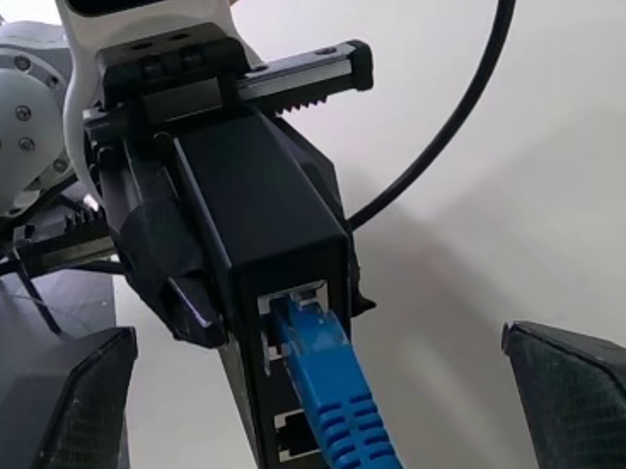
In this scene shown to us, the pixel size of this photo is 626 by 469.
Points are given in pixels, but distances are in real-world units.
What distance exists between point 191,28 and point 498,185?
0.155 metres

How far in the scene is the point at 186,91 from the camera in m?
0.164

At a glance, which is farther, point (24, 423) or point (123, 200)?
point (123, 200)

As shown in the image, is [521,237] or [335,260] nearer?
[335,260]

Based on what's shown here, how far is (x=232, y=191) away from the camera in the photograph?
4.93 inches

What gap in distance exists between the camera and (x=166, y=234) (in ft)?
0.412

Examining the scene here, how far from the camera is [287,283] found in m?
0.113

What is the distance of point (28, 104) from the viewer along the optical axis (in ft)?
0.750

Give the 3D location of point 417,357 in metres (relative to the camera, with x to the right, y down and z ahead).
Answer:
(0.036, 0.043, 0.236)

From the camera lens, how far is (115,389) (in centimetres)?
9.2

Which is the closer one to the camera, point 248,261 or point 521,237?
point 248,261

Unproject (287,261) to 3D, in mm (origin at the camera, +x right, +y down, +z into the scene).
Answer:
(-4, 5, 111)

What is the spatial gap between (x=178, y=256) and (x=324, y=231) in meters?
0.027

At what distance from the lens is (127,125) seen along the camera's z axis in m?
0.155

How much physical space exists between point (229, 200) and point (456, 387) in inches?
5.01

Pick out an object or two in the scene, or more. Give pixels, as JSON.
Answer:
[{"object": "blue Ethernet cable", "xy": [355, 440]}]

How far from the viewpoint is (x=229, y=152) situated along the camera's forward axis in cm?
13.5

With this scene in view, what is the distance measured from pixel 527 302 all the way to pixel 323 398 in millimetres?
151
